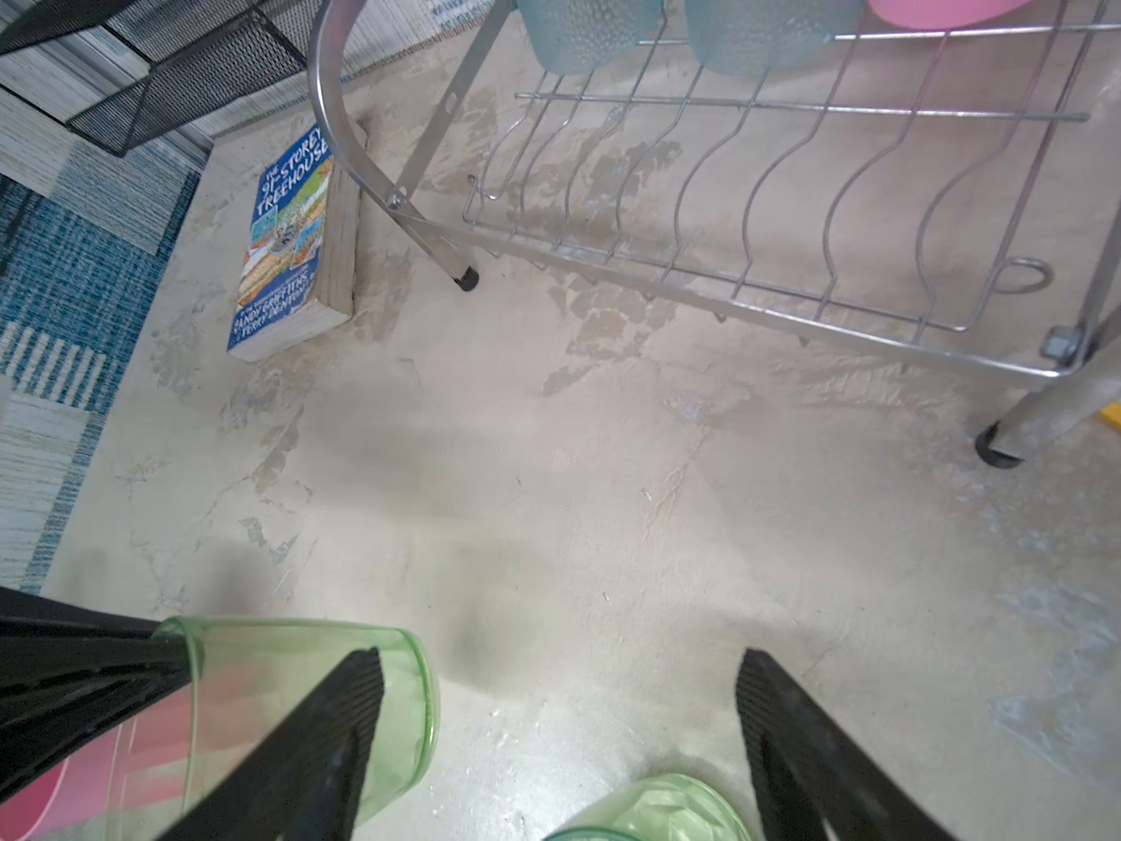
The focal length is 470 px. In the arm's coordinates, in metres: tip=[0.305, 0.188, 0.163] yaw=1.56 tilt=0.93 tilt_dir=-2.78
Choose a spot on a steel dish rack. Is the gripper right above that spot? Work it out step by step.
Steel dish rack: at (1105, 352)
Going straight down, the gripper lands at: (695, 645)
Offset right in the image: about 0.124 m
Offset up in the image: about 0.068 m
Image right, in the arm's axes = (cos(yaw), sin(yaw)) = (cos(1.56), sin(1.56)) = (0.011, 1.000)
Image up, in the arm's axes = (-sin(yaw), cos(yaw)) = (-1.000, 0.011)
Move = offset right * image right + offset up * image up = 0.124 * (0.011, 1.000) + 0.068 * (-1.000, 0.011) = (-0.067, 0.125) m
New position = tip + move = (0.305, 0.188) + (-0.067, 0.125) = (0.238, 0.313) m
Distance to move = sqrt((-0.067)^2 + 0.125^2) = 0.142 m
Lined up (within 0.02 m)? 0.142 >= 0.02, so no
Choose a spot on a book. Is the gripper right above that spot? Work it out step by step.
Book: at (296, 282)
Going straight down, the gripper lands at: (695, 645)
Offset right in the image: about -0.285 m
Offset up in the image: about 0.252 m
Image right, in the arm's axes = (cos(yaw), sin(yaw)) = (cos(1.56), sin(1.56)) = (0.011, 1.000)
Image up, in the arm's axes = (-sin(yaw), cos(yaw)) = (-1.000, 0.011)
Move = offset right * image right + offset up * image up = -0.285 * (0.011, 1.000) + 0.252 * (-1.000, 0.011) = (-0.255, -0.282) m
New position = tip + move = (0.305, 0.188) + (-0.255, -0.282) = (0.050, -0.094) m
Distance to move = sqrt((-0.255)^2 + (-0.282)^2) = 0.380 m
Lined up (within 0.02 m)? 0.380 >= 0.02, so no
